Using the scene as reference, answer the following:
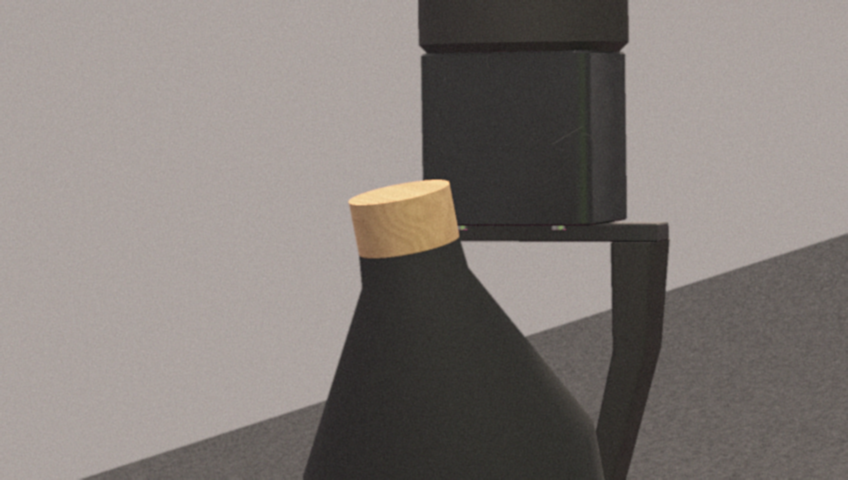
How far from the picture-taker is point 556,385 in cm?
88.3

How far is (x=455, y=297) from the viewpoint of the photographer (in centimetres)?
87.1

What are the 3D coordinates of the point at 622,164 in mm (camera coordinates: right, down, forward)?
(67, -25, 1014)

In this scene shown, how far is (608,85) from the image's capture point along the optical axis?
3.274 ft

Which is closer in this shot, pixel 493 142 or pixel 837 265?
pixel 493 142

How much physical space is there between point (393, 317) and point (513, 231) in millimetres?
143

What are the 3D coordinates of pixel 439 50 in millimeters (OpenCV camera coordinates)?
(5, -62, 990)

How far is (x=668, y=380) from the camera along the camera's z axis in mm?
5418

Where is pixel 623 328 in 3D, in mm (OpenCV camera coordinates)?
(65, 29, 988)

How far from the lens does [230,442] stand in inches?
219.94

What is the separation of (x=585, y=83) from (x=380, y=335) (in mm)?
148

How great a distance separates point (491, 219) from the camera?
98.8 centimetres

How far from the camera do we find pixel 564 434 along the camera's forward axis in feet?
2.854

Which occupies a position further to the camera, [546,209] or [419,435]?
[546,209]

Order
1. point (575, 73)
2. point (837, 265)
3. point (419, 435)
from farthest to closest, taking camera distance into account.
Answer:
point (837, 265) → point (575, 73) → point (419, 435)

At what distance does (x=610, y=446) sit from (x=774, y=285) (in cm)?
509.1

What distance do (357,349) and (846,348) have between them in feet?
15.080

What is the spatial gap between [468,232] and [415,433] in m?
0.163

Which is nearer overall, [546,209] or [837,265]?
[546,209]

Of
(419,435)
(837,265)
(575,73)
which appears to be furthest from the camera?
(837,265)

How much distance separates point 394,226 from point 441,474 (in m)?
0.073

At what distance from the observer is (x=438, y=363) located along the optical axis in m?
0.863

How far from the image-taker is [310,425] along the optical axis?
18.373 ft
